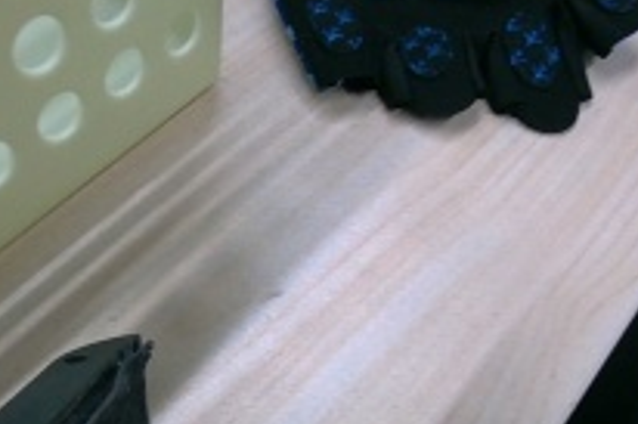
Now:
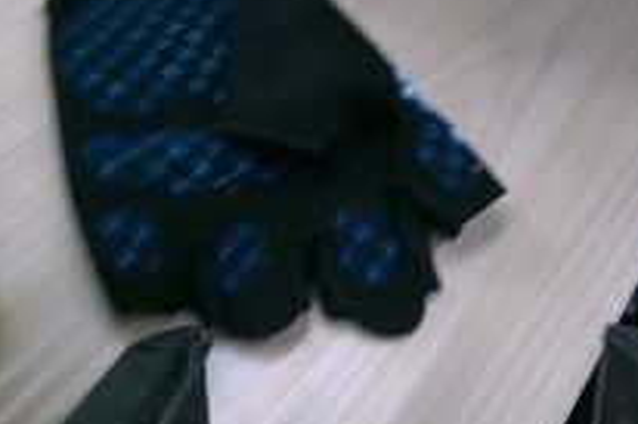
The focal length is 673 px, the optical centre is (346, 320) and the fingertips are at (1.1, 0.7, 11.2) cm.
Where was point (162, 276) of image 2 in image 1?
[360, 56]
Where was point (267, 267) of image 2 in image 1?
[450, 57]
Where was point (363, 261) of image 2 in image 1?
[531, 61]
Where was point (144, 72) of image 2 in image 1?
out of view
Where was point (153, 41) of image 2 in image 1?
out of view
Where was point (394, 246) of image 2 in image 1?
[557, 53]
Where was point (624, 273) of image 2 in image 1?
out of view
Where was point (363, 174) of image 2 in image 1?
out of view
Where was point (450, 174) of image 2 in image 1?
out of view
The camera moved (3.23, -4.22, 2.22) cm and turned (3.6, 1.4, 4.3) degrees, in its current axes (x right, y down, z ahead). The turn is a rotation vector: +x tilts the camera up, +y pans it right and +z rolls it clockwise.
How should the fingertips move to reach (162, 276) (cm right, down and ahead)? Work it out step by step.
Match in image 1: (360, 56)
Lens distortion: small
Corrected for the turn = (360, 56) rotated by (-3.6, -1.4, -4.3) degrees = (326, 104)
Parallax in y = 104 - 276 = -172 px
Pixels from centre = 104 - 320 = -216 px
Depth = (focal length × move down - pixels from centre × move ahead) / parallax = (673 × (-4.22) - (-216) × 2.22) / (-172) = (-2840.06 - (-479.52)) / (-172) = -2360.54 / (-172) = 13.7 cm
Right of the camera = (x - centre x) × depth / focal length = (162 - 346) × 13.7 / 673 = -3.7 cm
Down from the camera = (y - centre y) × depth / focal length = (276 - 320) × 13.7 / 673 = -0.9 cm
From the fingertips = (right, down, depth) - fingertips = (-3.7, -0.9, 13.7) - (1.1, 0.7, 11.2) = (-4.8, -1.6, 2.5) cm
Between the fingers? no
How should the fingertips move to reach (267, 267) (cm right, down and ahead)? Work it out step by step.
Match in image 1: (450, 57)
Lens distortion: small
Corrected for the turn = (450, 57) rotated by (-3.6, -1.4, -4.3) degrees = (413, 99)
Parallax in y = 99 - 267 = -168 px
Pixels from centre = 99 - 320 = -221 px
Depth = (focal length × move down - pixels from centre × move ahead) / parallax = (673 × (-4.22) - (-221) × 2.22) / (-168) = (-2840.06 - (-490.62)) / (-168) = -2349.44 / (-168) = 14.0 cm
Right of the camera = (x - centre x) × depth / focal length = (267 - 346) × 14.0 / 673 = -1.6 cm
Down from the camera = (y - centre y) × depth / focal length = (267 - 320) × 14.0 / 673 = -1.1 cm
From the fingertips = (right, down, depth) - fingertips = (-1.6, -1.1, 14.0) - (1.1, 0.7, 11.2) = (-2.7, -1.8, 2.8) cm
Between the fingers? no
